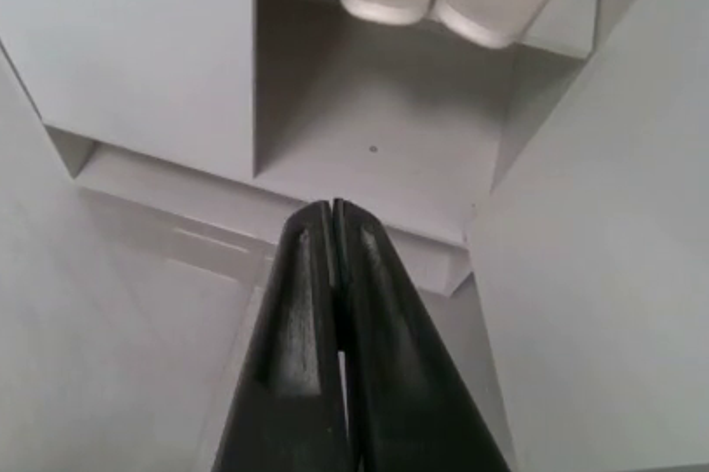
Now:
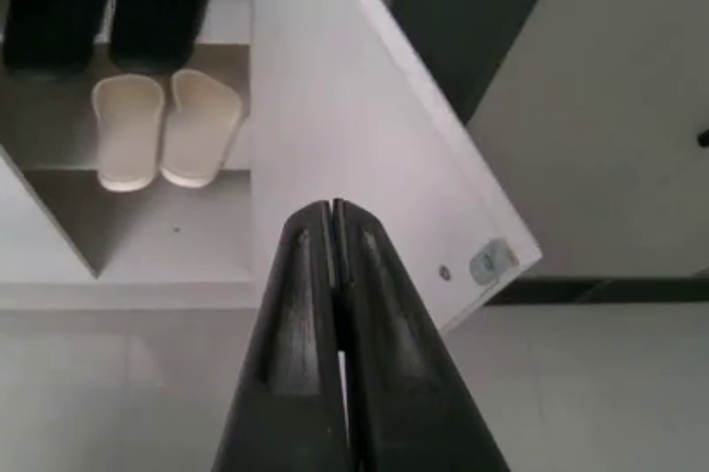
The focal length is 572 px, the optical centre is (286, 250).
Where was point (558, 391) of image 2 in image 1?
out of view
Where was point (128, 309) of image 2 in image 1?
[270, 233]
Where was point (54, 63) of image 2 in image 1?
out of view
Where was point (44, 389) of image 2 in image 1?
[148, 297]
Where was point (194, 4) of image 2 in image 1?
out of view
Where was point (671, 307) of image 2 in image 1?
out of view
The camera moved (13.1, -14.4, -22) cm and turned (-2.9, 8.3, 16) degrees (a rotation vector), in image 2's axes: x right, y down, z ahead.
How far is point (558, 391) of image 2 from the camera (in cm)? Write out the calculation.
Same point in image 1: out of view, so can't triangulate
Estimated depth ≈ 101.4 cm
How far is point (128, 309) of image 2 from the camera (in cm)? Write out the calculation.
Same point in image 1: (270, 233)
Lens distortion: small
Corrected for the turn = (270, 233) rotated by (2.9, -8.3, -16) degrees = (179, 221)
Parallax in y = 221 - 309 = -88 px
Pixels from centre = 221 - 250 = -29 px
Depth = (focal length · move down - pixels from centre · move ahead) / parallax = (572 · (-14.4) - (-29) · (-22)) / (-88) = (-8236.8 - 638) / (-88) = -8874.8 / (-88) = 100.8 cm
